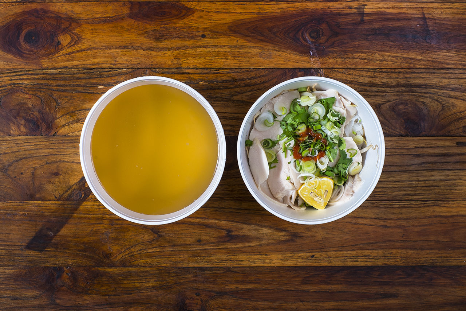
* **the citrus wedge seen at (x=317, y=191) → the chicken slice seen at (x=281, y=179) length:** 4.1 cm
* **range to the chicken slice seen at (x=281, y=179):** 43.1 cm
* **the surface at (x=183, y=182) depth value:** 41.8 cm
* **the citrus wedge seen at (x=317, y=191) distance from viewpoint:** 41.5 cm
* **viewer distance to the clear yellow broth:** 41.6 cm
